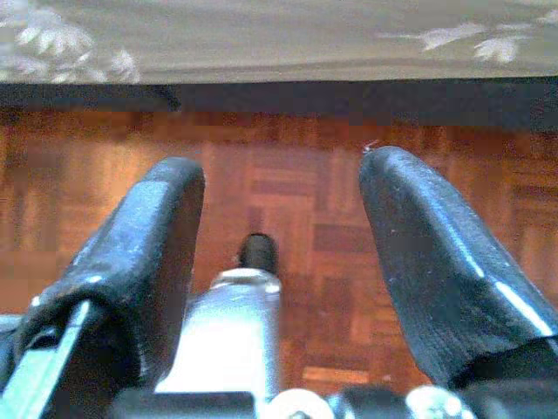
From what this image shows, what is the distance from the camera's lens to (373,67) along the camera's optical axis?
414 millimetres

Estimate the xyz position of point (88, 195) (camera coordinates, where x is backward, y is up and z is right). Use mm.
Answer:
(-714, 25, -396)

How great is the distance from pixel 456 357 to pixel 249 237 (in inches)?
24.69

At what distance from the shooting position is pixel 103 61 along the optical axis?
0.43m

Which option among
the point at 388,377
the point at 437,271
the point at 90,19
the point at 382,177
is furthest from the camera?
the point at 388,377

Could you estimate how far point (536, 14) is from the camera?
1.063 feet

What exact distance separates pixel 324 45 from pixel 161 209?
14.24 inches

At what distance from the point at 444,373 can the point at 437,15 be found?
0.36m

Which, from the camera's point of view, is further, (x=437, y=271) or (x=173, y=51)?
(x=173, y=51)

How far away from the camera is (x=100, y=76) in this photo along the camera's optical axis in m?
0.46

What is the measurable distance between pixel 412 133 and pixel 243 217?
37.2 cm

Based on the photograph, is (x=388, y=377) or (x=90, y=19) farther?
(x=388, y=377)

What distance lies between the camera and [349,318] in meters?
0.68

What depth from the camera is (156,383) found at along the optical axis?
0.07m

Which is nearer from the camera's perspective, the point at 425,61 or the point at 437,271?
the point at 437,271

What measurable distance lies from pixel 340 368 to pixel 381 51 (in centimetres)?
58.2

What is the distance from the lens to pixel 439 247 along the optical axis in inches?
2.41

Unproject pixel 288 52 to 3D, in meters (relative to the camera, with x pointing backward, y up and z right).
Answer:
(-0.390, 0.174, 0.010)

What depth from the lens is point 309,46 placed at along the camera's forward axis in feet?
1.24

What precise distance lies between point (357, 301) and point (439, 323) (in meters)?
0.65

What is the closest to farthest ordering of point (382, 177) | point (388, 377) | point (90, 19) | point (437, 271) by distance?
point (437, 271)
point (382, 177)
point (90, 19)
point (388, 377)

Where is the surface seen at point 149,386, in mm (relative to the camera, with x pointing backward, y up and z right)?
(-67, -35, -25)

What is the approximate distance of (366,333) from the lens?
682mm
